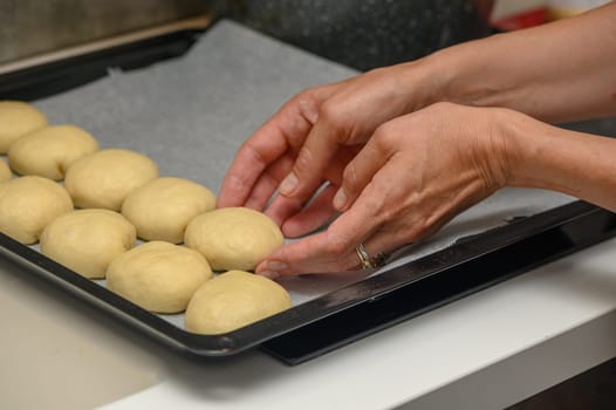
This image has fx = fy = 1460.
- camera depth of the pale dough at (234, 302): 84.7 cm
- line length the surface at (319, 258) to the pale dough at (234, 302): 6.0 cm
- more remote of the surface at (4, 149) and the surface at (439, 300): The surface at (4, 149)
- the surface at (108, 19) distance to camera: 122.5 cm
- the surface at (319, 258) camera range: 87.2 cm
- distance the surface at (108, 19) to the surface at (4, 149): 19.9 cm
